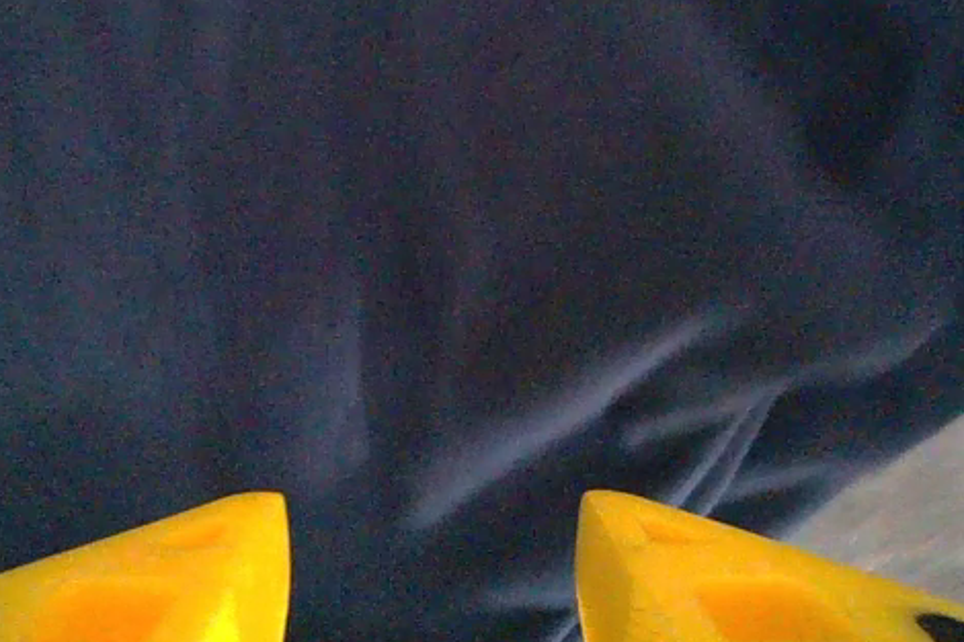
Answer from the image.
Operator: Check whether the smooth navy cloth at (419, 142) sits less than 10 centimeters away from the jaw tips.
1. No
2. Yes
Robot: 2. Yes
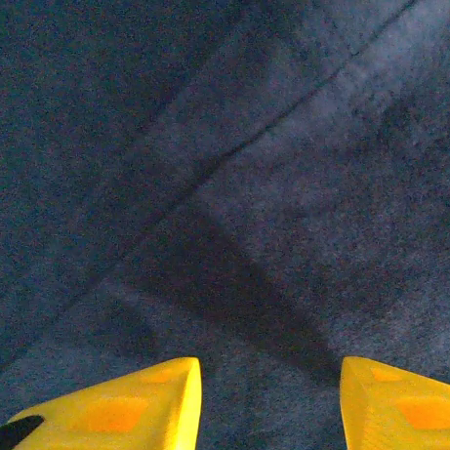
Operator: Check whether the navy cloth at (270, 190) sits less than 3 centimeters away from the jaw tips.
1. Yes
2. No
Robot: 2. No
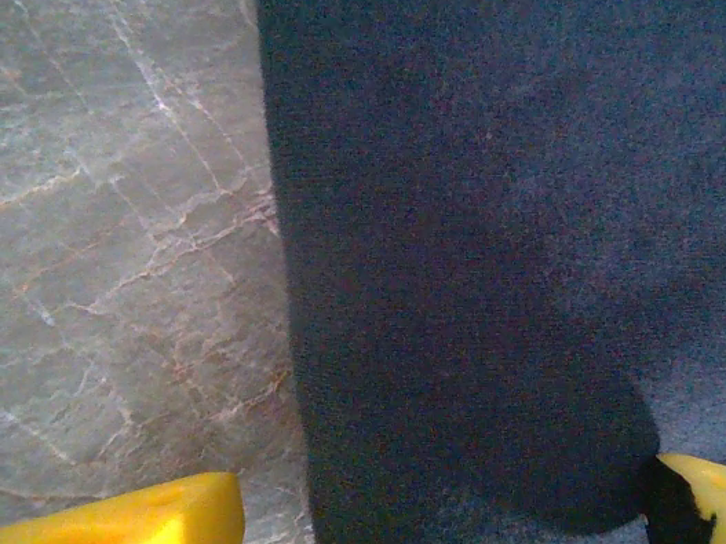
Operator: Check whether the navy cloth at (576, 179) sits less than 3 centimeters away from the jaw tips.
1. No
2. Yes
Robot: 1. No
